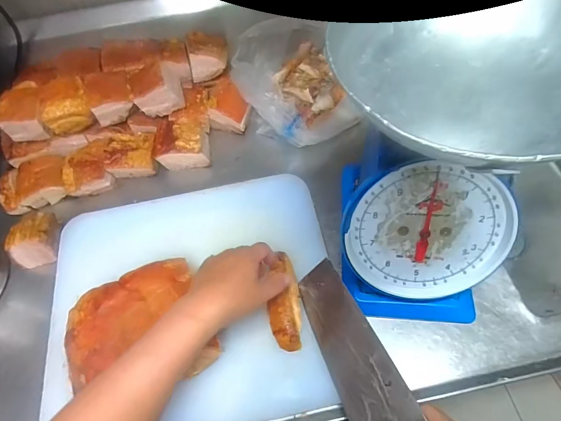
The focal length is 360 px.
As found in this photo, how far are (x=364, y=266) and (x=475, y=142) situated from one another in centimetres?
21.5

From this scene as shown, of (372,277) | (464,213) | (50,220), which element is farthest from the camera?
(50,220)

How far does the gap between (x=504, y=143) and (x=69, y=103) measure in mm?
623

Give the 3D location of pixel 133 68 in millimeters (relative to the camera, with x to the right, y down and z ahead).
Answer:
(-263, -254, 652)

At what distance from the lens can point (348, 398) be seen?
425 millimetres

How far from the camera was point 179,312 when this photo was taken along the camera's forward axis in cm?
35.6

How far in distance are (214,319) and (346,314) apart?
0.170 m

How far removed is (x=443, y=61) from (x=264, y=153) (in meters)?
0.387

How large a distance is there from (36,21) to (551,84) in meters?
0.802

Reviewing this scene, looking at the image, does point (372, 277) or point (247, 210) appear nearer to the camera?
point (372, 277)

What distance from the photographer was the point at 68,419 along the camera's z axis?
0.275m

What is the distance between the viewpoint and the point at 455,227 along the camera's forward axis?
1.443 feet

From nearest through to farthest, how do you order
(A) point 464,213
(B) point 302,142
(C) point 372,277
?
(A) point 464,213 < (C) point 372,277 < (B) point 302,142

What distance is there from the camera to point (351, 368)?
42.9 cm

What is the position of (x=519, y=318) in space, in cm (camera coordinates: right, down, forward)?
(32.5, 14.7, 49.5)

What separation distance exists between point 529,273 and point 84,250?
967mm

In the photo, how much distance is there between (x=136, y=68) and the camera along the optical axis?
650 millimetres

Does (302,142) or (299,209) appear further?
(302,142)

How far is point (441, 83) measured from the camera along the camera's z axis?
368 mm

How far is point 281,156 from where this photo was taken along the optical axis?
2.295 feet

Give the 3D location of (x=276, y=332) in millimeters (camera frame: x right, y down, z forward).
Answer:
(-5, 156, 468)

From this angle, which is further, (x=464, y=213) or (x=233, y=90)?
(x=233, y=90)

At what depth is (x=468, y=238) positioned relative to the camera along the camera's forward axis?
0.447 meters
